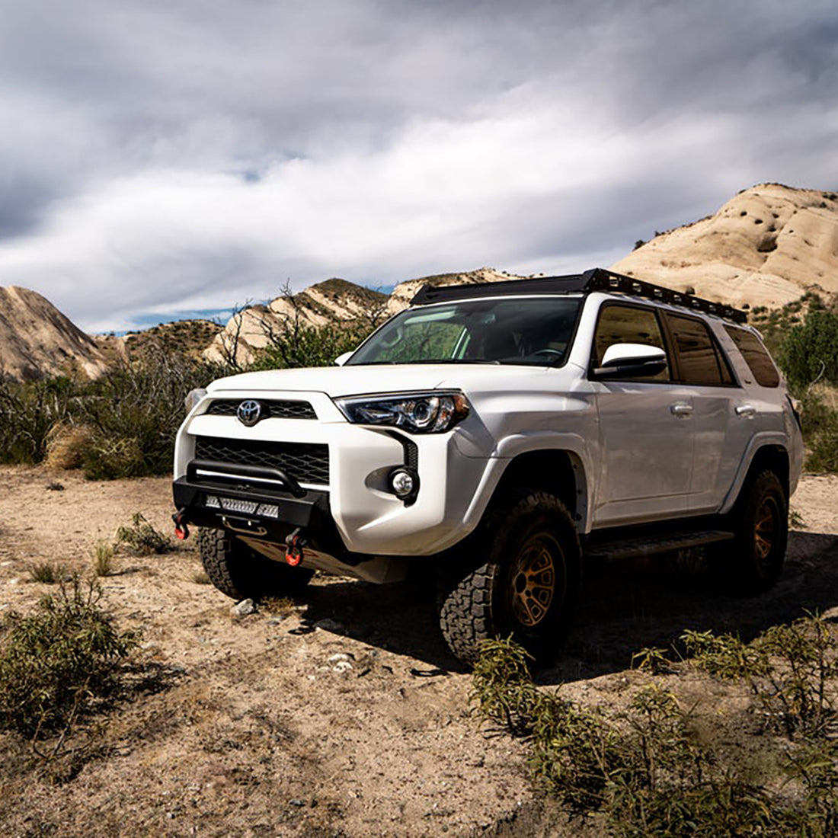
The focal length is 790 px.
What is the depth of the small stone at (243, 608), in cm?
496.9
